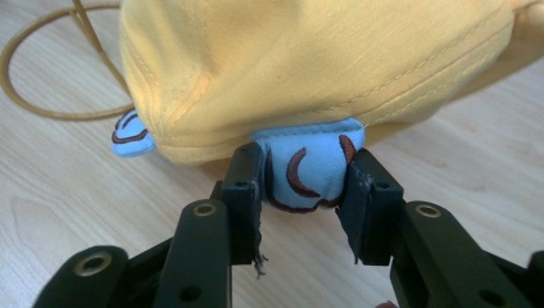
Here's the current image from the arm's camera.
1. Tell me the distance from the viewpoint to the hat near (x=308, y=63). Answer in a sentence.
Looking through the camera, the hat near (x=308, y=63) is about 9.4 centimeters away.
2. Of the spot at (x=377, y=36) and the spot at (x=398, y=136), which sits deeper in the scene? Answer in a sentence.
From the camera's viewpoint, the farther of the spot at (x=377, y=36) and the spot at (x=398, y=136) is the spot at (x=398, y=136).
3. Estimate how far from the lens the spot at (x=543, y=87) is. Answer in a sentence.
The spot at (x=543, y=87) lies at roughly 30.4 centimeters from the camera.
4. Depth to the spot at (x=286, y=229), please. Answer in a sentence.
From the lens, the spot at (x=286, y=229) is about 19.2 centimeters away.
5. How far away from the viewer does the spot at (x=502, y=245) sit? Answer in a sentence.
From the viewpoint of this photo, the spot at (x=502, y=245) is 20.2 centimeters away.
6. Tell me how far it is between the hat near (x=308, y=63) and the spot at (x=377, y=36). Answer in a sentence.
The straight-line distance between the hat near (x=308, y=63) and the spot at (x=377, y=36) is 2.7 centimeters.
7. Of the spot at (x=262, y=143) and the spot at (x=62, y=149), which is a longer way from the camera? Answer in a sentence.
Checking the spot at (x=262, y=143) against the spot at (x=62, y=149), the farther from the camera turns out to be the spot at (x=62, y=149).
